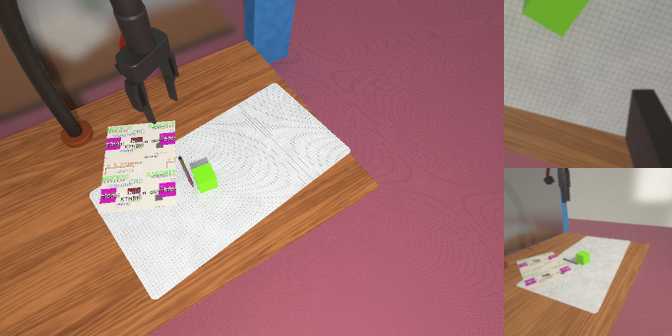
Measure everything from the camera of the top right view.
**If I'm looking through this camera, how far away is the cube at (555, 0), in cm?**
33.0 cm

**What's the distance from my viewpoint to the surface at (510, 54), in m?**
0.418 m

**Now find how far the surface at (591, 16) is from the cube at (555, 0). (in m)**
0.083 m

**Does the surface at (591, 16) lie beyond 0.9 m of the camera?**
no

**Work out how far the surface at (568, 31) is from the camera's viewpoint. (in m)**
0.410 m

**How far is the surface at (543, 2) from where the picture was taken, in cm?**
33.0 cm

